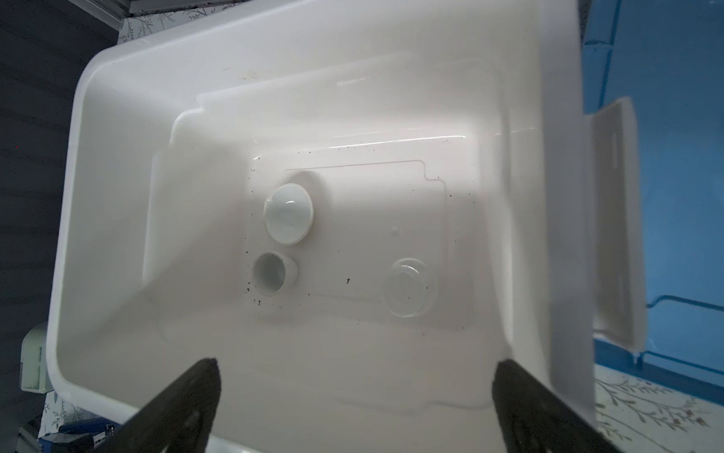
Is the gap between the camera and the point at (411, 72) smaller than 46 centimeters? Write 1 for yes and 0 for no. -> 1
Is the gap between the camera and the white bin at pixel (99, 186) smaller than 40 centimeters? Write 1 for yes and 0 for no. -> 1
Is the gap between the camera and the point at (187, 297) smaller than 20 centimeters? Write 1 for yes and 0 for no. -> 0
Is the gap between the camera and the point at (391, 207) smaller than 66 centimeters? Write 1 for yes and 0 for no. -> 1
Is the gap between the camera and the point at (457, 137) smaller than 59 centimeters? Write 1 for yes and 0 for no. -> 1
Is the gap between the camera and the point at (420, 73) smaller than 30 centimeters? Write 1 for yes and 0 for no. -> 1
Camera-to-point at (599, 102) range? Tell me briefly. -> Around 23.9 centimeters.
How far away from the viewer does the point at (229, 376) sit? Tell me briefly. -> It's 21.5 centimeters away.
